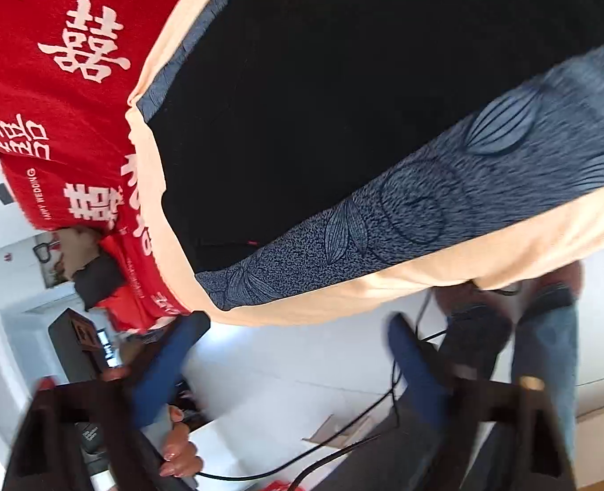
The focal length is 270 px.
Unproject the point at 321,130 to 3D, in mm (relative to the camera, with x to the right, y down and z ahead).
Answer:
(13, -71, 158)

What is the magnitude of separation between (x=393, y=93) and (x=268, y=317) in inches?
13.81

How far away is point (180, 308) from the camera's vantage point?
2.182ft

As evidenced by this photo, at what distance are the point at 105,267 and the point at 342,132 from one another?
1.314 meters

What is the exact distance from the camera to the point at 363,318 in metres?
0.796

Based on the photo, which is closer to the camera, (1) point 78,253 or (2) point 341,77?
(2) point 341,77

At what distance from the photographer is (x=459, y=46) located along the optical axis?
0.084 metres

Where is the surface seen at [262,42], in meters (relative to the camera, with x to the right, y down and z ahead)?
(-0.030, -0.163, 0.173)

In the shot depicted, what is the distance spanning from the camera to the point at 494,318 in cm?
41.0

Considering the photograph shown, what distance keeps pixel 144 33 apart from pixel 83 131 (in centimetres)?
33.5

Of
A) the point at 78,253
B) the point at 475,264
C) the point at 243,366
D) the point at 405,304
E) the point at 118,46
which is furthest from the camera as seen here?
the point at 243,366

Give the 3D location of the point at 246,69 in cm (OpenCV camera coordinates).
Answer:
(-4.6, -15.2, 19.7)

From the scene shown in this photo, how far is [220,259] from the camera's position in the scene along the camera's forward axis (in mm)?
283

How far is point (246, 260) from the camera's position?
0.253 meters

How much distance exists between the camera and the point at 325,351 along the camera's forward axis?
94.0cm

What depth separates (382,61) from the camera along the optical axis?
4.42 inches

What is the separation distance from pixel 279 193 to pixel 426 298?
573 millimetres

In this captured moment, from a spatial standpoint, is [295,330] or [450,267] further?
[295,330]

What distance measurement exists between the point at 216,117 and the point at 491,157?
0.237 m

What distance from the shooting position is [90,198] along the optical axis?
2.745ft

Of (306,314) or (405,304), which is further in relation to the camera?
(405,304)

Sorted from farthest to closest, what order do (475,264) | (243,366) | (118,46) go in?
(243,366), (118,46), (475,264)

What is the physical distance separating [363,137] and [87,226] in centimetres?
138.8
